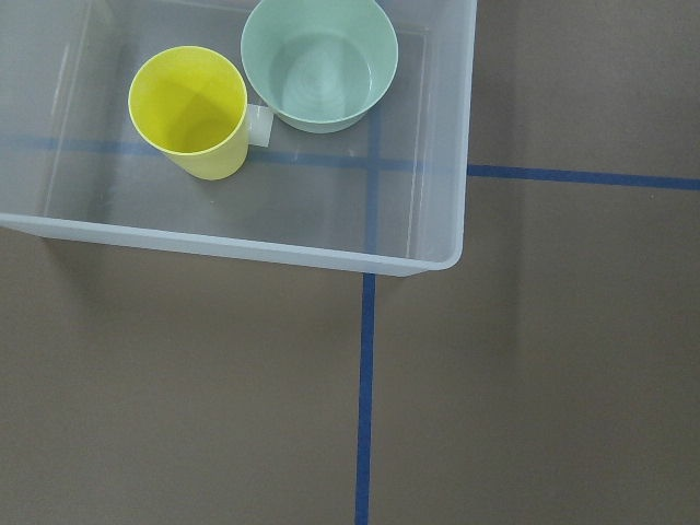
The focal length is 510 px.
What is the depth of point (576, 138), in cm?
43.3
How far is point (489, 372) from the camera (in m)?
0.40
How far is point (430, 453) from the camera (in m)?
0.39
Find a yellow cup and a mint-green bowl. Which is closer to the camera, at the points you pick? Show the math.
Yellow cup: at (188, 97), depth ≈ 38.3 cm
Mint-green bowl: at (319, 57), depth ≈ 42.8 cm
Compare the depths: 38.3 < 42.8
Answer: yellow cup
